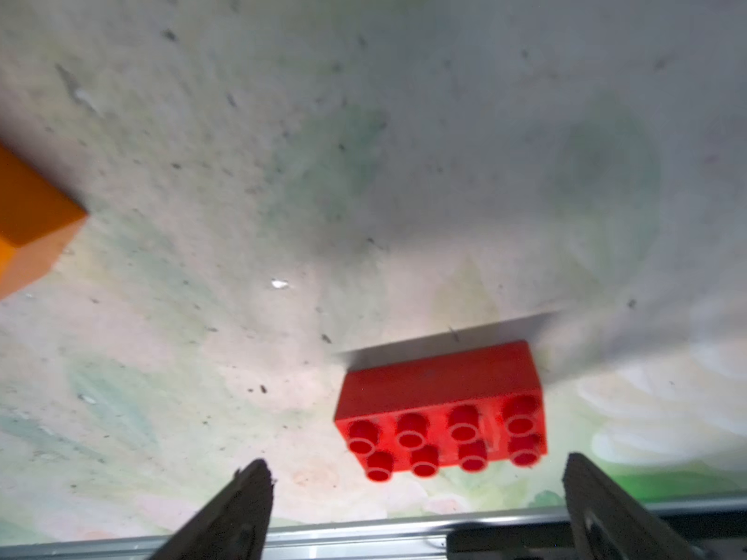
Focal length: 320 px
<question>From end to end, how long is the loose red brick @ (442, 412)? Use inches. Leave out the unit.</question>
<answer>2.4</answer>
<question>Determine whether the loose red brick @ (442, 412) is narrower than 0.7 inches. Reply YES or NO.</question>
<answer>NO</answer>
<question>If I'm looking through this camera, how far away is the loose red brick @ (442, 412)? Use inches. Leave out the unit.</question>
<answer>3.7</answer>
